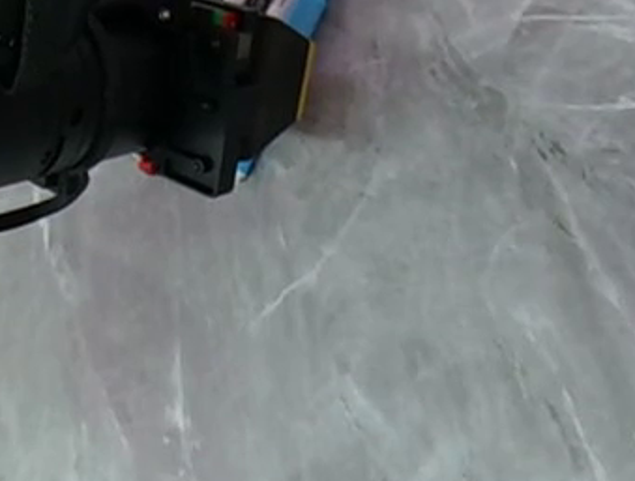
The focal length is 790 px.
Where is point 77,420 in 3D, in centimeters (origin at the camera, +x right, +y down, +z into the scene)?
(-13.0, 9.7, 40.8)

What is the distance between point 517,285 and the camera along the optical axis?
0.910ft

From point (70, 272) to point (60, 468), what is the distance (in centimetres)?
11.5

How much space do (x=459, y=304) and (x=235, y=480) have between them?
126 mm

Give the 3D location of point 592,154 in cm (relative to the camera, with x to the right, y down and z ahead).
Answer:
(9.9, -3.1, 27.3)

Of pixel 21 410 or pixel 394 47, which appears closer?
pixel 394 47

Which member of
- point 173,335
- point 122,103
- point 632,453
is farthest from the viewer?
point 173,335

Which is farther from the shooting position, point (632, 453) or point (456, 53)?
point (456, 53)

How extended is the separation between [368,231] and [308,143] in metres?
0.059

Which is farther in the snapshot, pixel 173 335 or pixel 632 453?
pixel 173 335

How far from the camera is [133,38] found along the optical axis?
0.263 meters

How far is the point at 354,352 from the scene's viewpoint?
0.313 meters

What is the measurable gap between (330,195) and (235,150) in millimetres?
68

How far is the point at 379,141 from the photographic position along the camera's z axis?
335 mm

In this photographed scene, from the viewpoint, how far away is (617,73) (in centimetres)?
27.5

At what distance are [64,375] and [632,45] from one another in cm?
33.6

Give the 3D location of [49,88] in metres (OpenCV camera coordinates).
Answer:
(-0.082, -0.046, 0.229)

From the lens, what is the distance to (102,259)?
433mm

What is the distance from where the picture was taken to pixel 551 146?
28.4 cm

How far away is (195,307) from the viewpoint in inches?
14.79

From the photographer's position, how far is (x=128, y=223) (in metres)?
0.428

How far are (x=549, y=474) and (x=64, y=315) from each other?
29.6cm

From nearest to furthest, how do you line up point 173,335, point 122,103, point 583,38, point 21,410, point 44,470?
1. point 122,103
2. point 583,38
3. point 173,335
4. point 44,470
5. point 21,410
